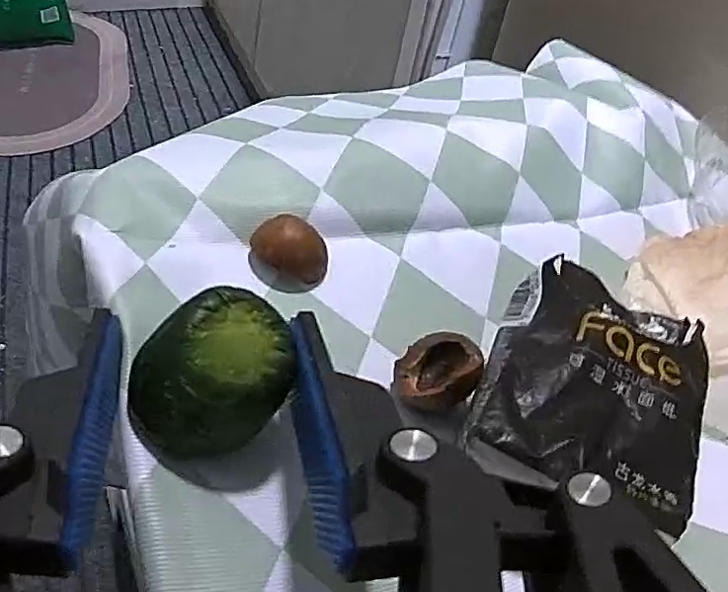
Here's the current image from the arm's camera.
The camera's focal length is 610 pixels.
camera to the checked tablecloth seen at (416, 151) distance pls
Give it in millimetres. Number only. 197
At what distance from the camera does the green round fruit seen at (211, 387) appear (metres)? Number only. 0.104
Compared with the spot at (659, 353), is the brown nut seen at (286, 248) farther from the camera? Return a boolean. True
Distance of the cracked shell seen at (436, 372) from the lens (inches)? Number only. 5.7
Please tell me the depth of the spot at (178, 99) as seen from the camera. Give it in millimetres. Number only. 988
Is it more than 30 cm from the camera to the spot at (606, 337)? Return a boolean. False
